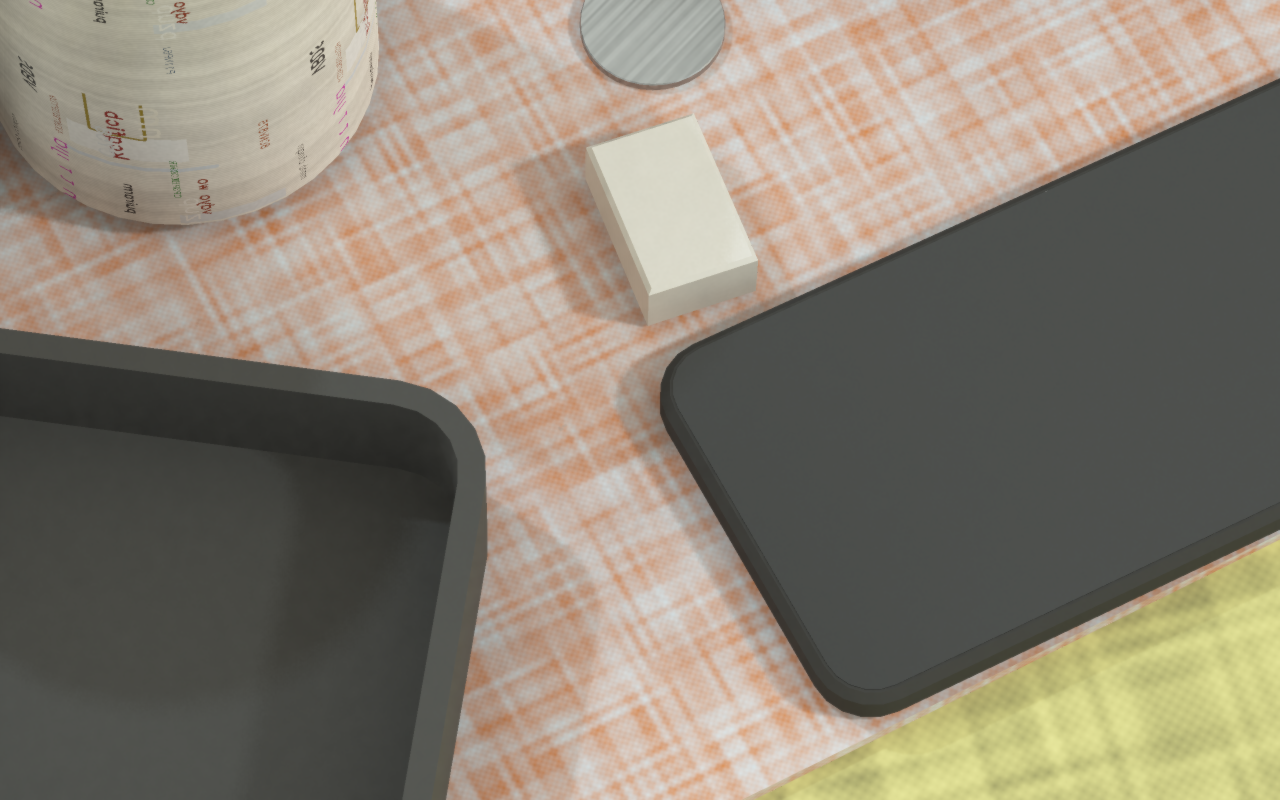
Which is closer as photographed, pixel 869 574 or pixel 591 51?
pixel 869 574

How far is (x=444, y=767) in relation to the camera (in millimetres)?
776

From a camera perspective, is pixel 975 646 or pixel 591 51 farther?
pixel 591 51

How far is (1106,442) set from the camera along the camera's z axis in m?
0.809

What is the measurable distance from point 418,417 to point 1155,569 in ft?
0.401

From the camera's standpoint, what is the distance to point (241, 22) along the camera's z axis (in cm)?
77.6

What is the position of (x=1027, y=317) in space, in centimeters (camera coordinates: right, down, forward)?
(6.5, -1.4, 82.0)

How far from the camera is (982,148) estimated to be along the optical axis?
844 mm

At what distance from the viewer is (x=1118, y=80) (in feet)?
2.790

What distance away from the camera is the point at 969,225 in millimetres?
828

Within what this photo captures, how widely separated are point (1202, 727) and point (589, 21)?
16.4 cm

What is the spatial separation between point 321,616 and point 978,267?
4.93 inches

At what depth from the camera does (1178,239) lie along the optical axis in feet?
2.713

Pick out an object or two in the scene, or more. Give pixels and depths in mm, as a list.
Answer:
- block [671,219]: 823 mm

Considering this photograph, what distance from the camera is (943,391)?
2.668ft

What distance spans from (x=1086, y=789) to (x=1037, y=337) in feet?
0.254

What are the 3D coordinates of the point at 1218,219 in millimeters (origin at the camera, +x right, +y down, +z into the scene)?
(97, -30, 829)
